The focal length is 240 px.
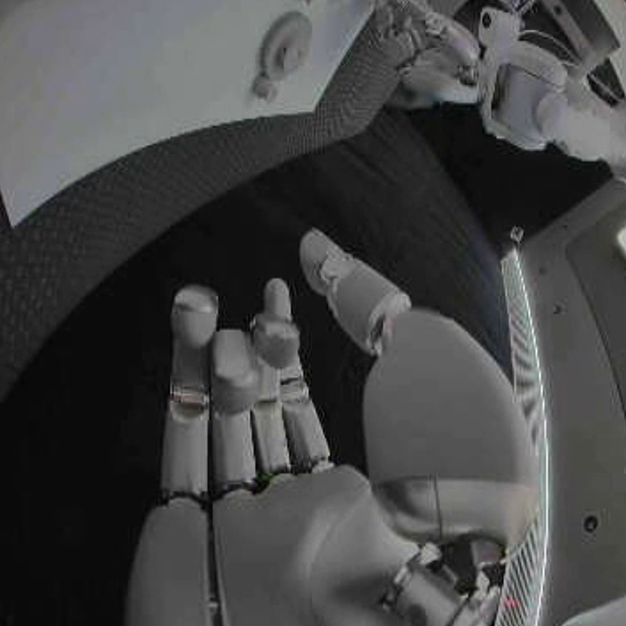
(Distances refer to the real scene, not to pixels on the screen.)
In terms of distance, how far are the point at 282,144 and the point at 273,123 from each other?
2.76 inches

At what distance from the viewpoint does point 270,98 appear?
20.9cm

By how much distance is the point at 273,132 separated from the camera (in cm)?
31.3

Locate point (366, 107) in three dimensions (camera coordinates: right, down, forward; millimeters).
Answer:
(131, -439, 540)

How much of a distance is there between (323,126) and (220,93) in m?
0.317

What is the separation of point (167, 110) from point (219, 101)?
5.6 centimetres

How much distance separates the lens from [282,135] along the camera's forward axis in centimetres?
34.2

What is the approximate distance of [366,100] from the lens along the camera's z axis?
499mm

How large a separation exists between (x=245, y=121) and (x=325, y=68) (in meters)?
0.136

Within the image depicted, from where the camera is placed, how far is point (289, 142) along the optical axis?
1.245 ft

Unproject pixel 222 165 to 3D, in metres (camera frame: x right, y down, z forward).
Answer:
(-0.115, -0.148, 0.271)

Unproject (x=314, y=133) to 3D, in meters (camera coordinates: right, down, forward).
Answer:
(-0.001, -0.287, 0.433)

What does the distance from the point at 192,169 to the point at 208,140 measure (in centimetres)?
3.0

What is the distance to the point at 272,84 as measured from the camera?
20.2cm

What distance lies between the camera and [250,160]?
0.318m

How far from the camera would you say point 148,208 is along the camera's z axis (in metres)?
0.204

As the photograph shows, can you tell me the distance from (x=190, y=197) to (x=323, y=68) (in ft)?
0.736

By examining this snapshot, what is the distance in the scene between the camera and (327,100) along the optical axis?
35.9 centimetres
